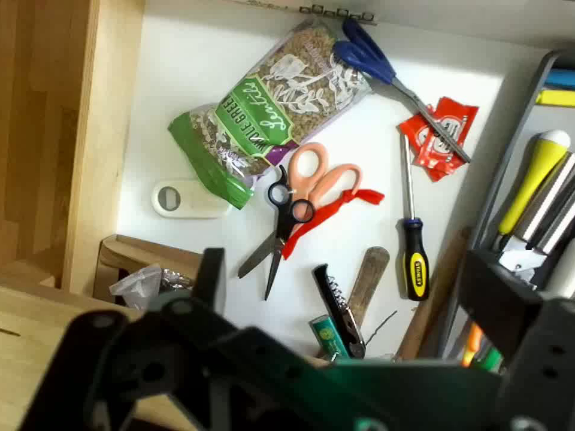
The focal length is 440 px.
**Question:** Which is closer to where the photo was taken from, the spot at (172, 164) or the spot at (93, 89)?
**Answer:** The spot at (93, 89)

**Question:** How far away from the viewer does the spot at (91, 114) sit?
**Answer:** 44.8 centimeters

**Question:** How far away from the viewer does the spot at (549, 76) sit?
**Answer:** 45.9 centimeters

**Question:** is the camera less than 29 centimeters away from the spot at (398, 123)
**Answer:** No

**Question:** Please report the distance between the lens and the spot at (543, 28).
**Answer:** 41.4 centimeters

